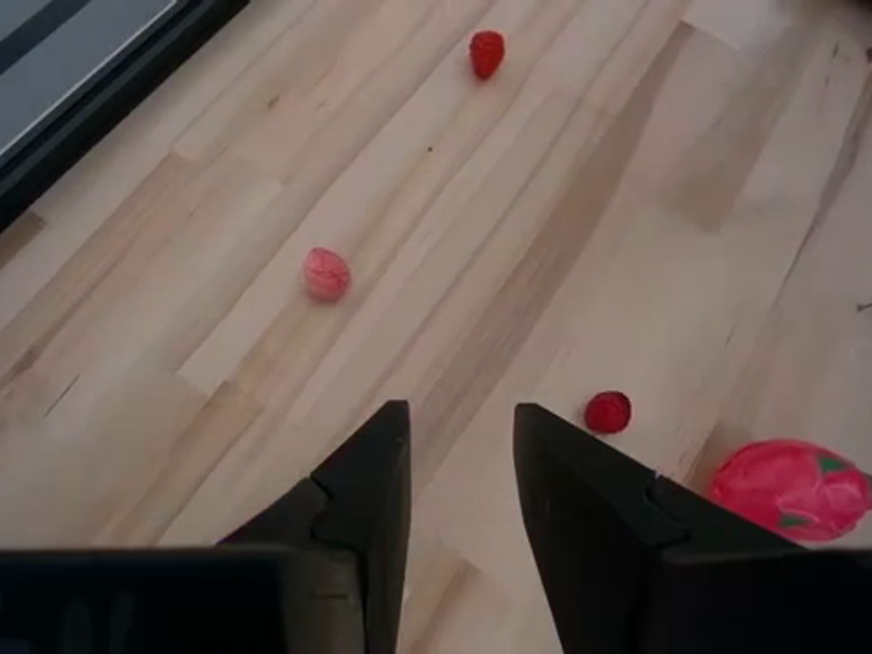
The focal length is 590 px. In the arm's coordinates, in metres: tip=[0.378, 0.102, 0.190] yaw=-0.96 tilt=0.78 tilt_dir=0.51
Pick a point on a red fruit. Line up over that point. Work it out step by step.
Red fruit: pixel (787, 484)
Spot straight below the gripper: (394, 535)
Offset right in the image: about 0.178 m
Offset up in the image: about 0.018 m
Image right, in the arm's axes = (cos(yaw), sin(yaw)) = (cos(-0.96), sin(-0.96)) = (0.574, -0.819)
Image up, in the arm's axes = (-sin(yaw), cos(yaw)) = (0.819, 0.574)
Move = offset right * image right + offset up * image up = 0.178 * (0.574, -0.819) + 0.018 * (0.819, 0.574) = (0.117, -0.135) m
Target = tip + move = (0.378, 0.102) + (0.117, -0.135) = (0.495, -0.033) m
Length of the move = sqrt(0.117^2 + (-0.135)^2) = 0.179 m
Lined up before moving (within 0.02 m)? 0.179 >= 0.02, so no
